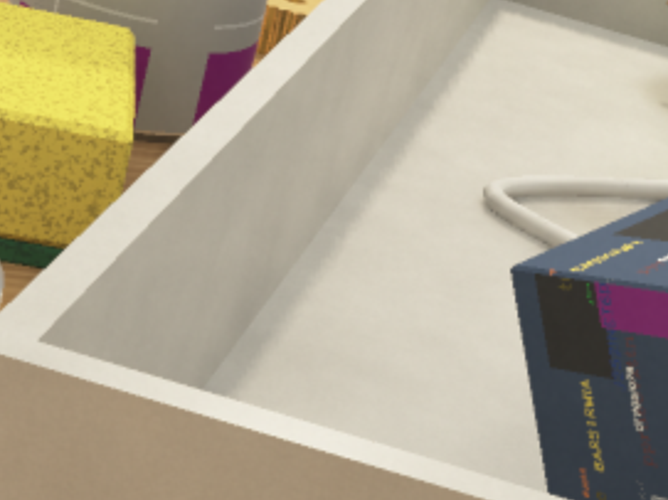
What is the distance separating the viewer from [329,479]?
0.390 metres

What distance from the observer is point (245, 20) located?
0.727 m

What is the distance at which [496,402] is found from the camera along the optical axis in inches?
23.75

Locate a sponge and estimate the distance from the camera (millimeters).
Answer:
(11,119), 608 millimeters

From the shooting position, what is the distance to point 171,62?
28.18 inches

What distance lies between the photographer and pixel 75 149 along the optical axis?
2.009ft
